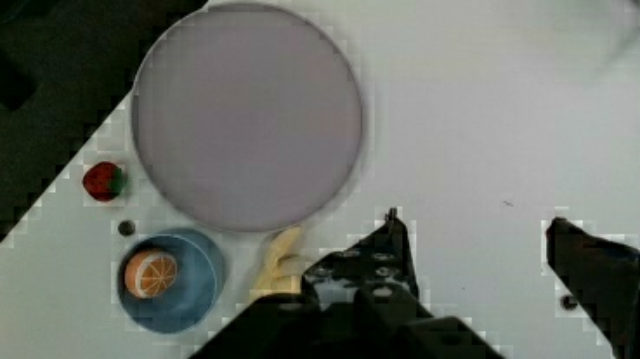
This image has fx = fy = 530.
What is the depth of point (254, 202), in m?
0.542
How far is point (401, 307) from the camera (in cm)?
10.5
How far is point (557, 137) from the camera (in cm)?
56.0
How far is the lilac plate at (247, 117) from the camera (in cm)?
52.1
